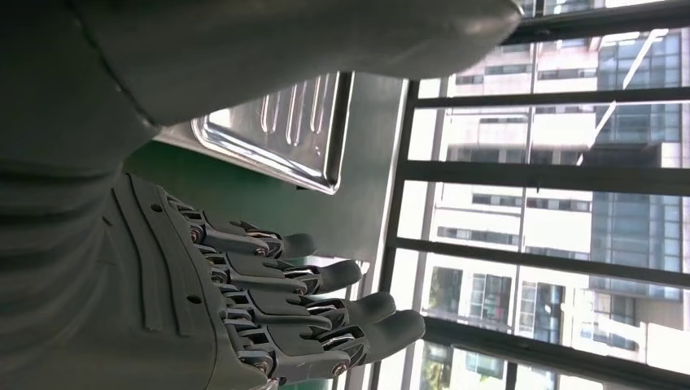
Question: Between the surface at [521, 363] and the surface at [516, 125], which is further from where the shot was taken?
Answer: The surface at [516, 125].

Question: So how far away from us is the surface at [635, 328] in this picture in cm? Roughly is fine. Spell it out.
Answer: One hundred ninety-five centimetres.

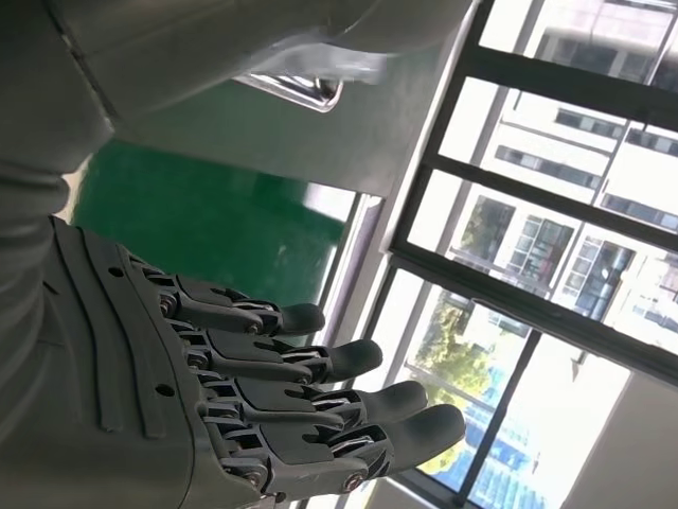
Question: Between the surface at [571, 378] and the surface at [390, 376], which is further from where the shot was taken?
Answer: The surface at [390, 376].

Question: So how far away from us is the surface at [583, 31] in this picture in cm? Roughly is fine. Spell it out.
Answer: Two hundred twenty-three centimetres.

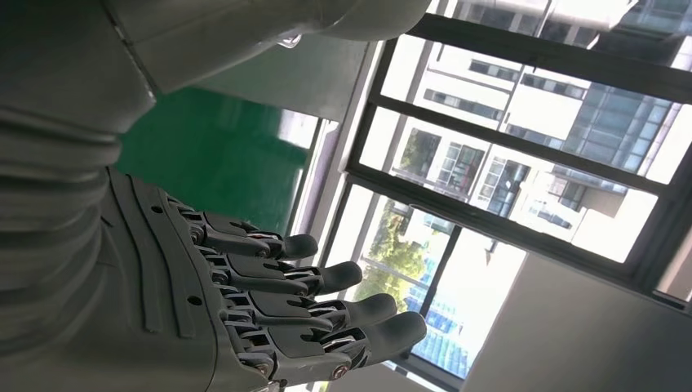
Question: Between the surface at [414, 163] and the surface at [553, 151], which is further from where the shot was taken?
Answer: The surface at [414, 163].

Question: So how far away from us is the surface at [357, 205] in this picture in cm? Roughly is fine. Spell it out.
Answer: Two hundred seventy-four centimetres.

